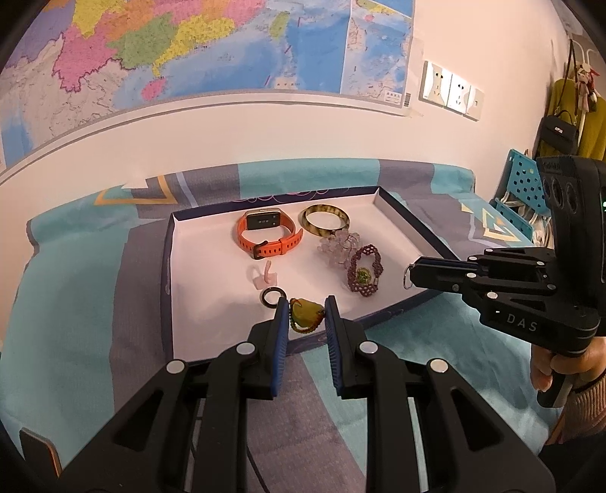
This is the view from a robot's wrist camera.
What's the range from the camera to pixel (210, 96)?
=> As far as I can tell, pixel (210, 96) is 25.0cm from the camera.
For the log: distance between pixel (423, 318) and pixel (407, 217)?
=> The Euclidean distance from pixel (423, 318) to pixel (407, 217) measures 14.7cm.
Tell which is farther away: pixel (314, 343) or pixel (250, 193).
=> As for pixel (314, 343) and pixel (250, 193), the farther away is pixel (250, 193).
Estimate the camera's range to pixel (136, 97).
=> Pixel (136, 97) lies at roughly 20.3cm from the camera.
